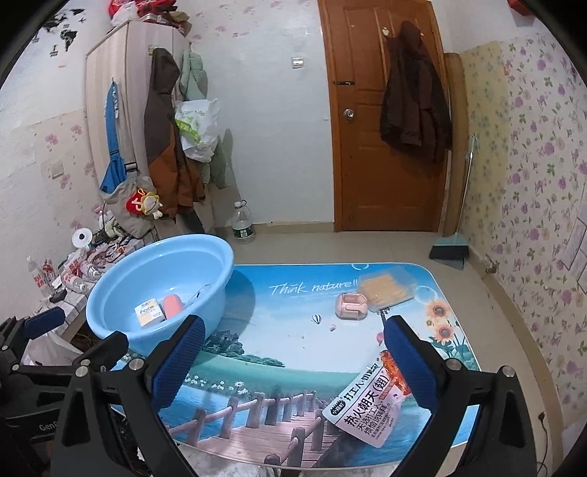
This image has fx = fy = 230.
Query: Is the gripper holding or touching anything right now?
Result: The gripper isn't holding anything; its jaws are open and empty.
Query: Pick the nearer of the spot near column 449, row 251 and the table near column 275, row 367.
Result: the table
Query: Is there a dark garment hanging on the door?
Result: Yes, there is.
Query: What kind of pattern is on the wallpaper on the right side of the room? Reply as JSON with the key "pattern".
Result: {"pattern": "floral"}
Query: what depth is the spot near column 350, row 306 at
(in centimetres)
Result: 30.4 cm
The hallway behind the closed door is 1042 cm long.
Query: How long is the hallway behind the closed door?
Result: 1042 cm
